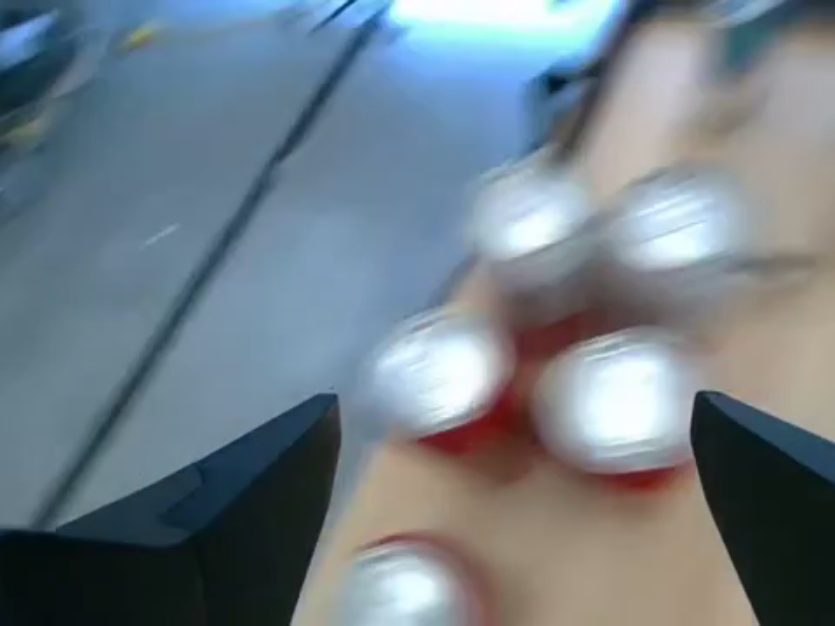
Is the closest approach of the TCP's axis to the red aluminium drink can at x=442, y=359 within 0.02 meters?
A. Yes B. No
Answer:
B.
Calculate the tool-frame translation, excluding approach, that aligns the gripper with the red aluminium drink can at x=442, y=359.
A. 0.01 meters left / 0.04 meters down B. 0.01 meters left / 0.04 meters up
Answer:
A.
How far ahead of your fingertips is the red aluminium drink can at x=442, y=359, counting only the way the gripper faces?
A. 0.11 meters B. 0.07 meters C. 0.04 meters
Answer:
A.
